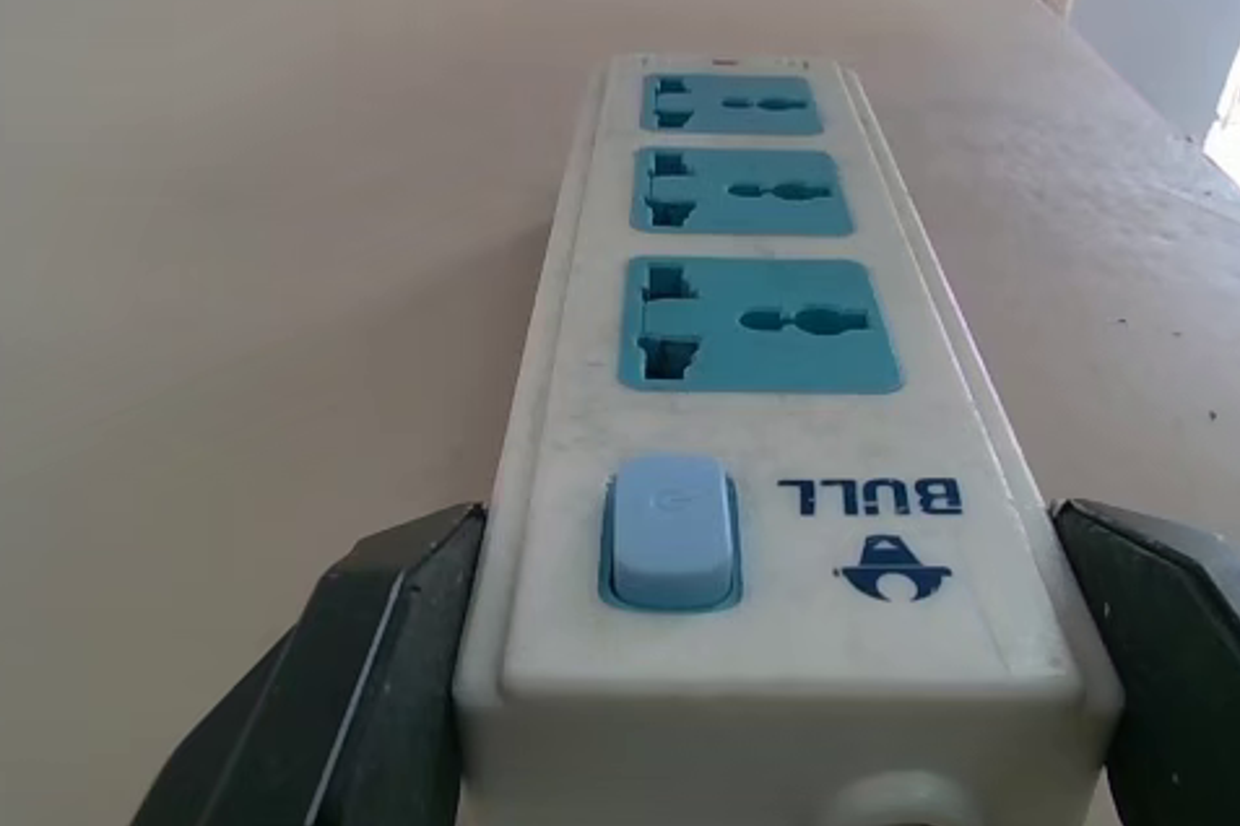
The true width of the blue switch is 0.011 m.
